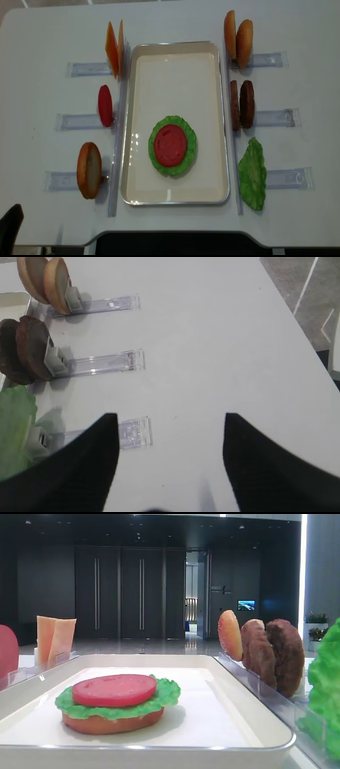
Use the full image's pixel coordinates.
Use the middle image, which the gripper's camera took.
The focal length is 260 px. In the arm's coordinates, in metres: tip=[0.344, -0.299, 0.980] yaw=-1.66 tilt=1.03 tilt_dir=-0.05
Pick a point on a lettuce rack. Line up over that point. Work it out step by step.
Lettuce rack: pixel (133, 432)
Spot straight below the gripper: (180, 511)
Offset right in the image ≈ -0.061 m
Offset up in the image ≈ 0.094 m
Image right, in the arm's axes = (cos(yaw), sin(yaw)) = (cos(-1.66), sin(-1.66)) = (-0.089, -0.996)
Image up, in the arm's axes = (-sin(yaw), cos(yaw)) = (0.996, -0.089)
Move = offset right × image right + offset up × image up = -0.061 × (-0.089, -0.996) + 0.094 × (0.996, -0.089) = (0.099, 0.052) m
New position = tip + move = (0.344, -0.299) + (0.099, 0.052) = (0.443, -0.247) m
Length of the move = √(0.099² + 0.052²) = 0.112 m
Lined up already (within 0.02 m)? 0.112 ≥ 0.02, so no
